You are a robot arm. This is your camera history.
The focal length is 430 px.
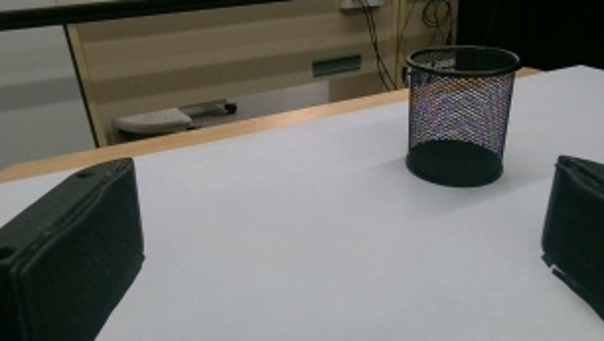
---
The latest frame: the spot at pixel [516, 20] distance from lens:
142 cm
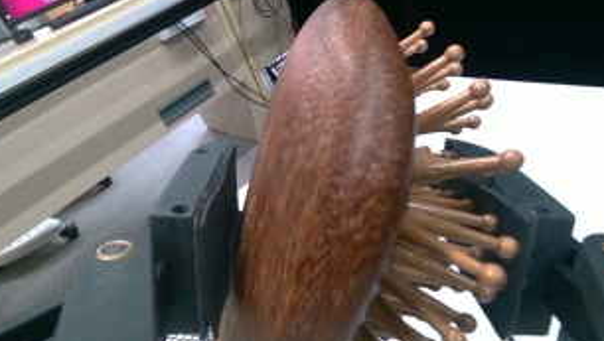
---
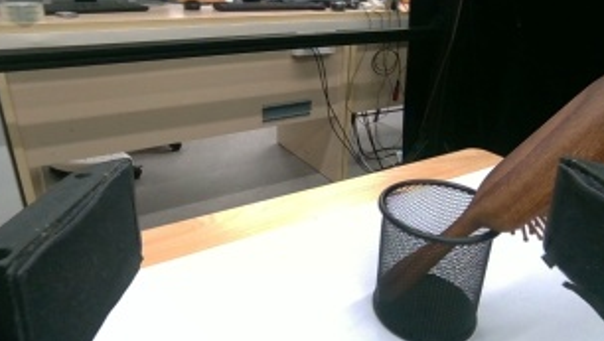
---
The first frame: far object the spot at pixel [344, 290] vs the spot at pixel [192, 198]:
The spot at pixel [192, 198]
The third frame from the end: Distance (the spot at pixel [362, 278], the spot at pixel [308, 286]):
3 cm
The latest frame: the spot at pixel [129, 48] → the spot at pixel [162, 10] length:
55 cm
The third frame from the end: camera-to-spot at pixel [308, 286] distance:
26 cm
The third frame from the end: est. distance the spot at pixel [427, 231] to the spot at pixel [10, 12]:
103 cm
